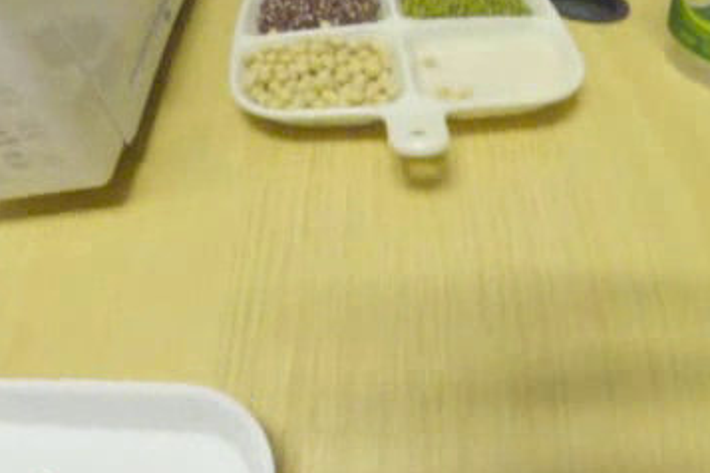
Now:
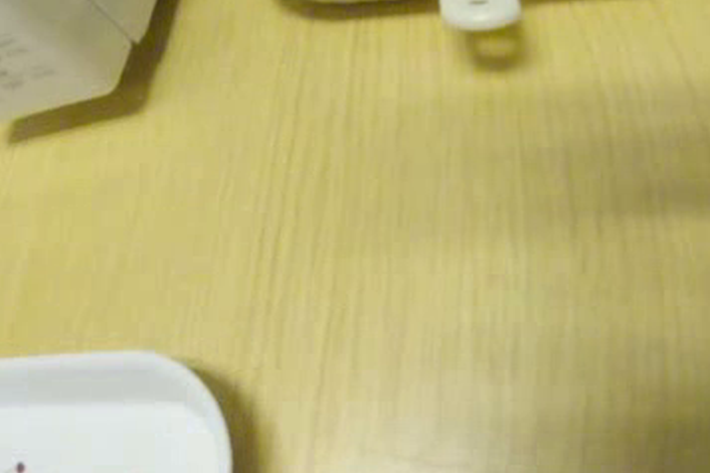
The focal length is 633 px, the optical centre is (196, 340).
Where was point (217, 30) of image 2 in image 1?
[194, 140]
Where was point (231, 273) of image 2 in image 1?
[205, 345]
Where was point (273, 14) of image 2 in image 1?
[243, 131]
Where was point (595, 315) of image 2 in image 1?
[501, 377]
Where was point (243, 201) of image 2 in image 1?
[215, 287]
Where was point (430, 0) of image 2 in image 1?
[377, 129]
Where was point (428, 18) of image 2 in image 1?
[374, 144]
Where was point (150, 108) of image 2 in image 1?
[131, 203]
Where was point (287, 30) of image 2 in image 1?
[254, 146]
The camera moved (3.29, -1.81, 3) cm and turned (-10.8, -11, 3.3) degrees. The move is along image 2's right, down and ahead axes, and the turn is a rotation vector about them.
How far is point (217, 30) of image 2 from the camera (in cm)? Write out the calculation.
In image 1: (194, 140)
Lens distortion: too large to triangulate
Depth by eye ≈ 21.4 cm
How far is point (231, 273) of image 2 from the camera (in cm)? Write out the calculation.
In image 1: (205, 345)
Lens distortion: too large to triangulate
Depth by eye ≈ 17.7 cm
